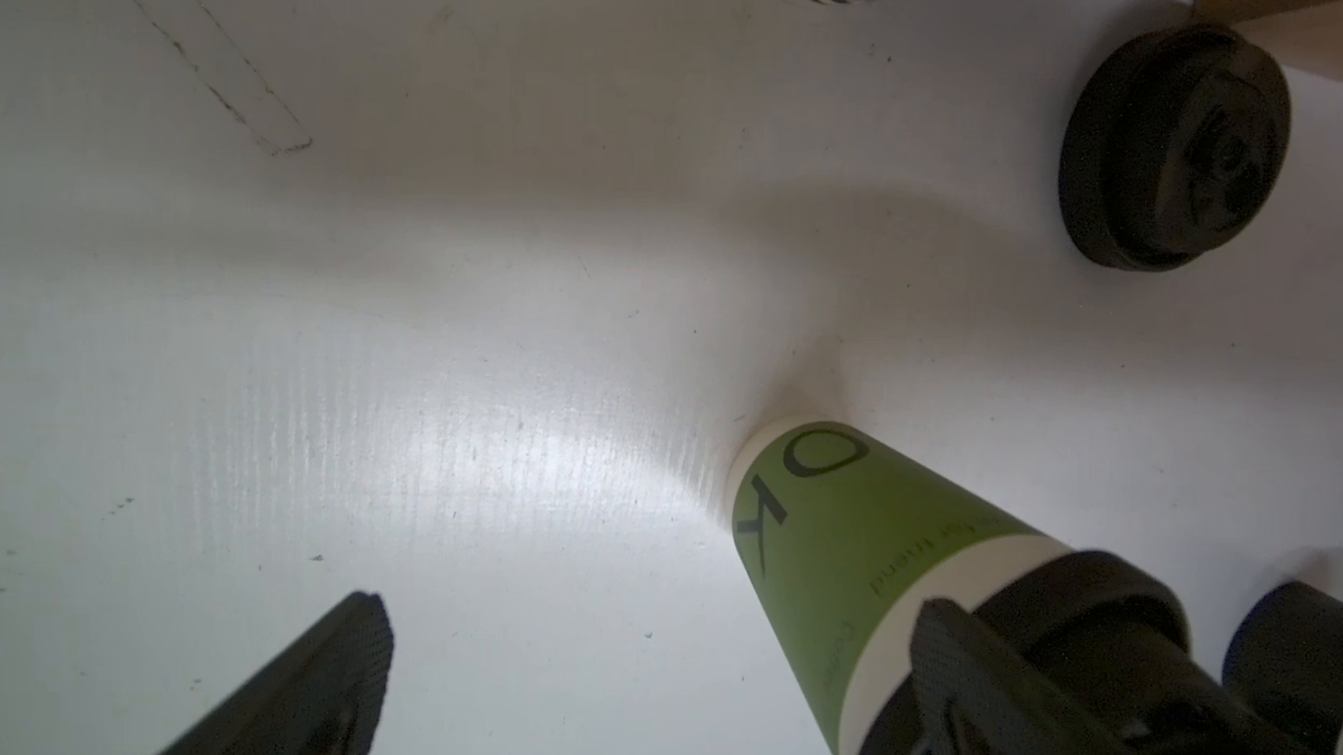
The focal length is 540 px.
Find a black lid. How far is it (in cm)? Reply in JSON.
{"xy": [1179, 127], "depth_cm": 19.6}
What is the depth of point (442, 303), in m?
0.170
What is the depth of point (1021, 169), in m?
0.215
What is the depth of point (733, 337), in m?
0.198
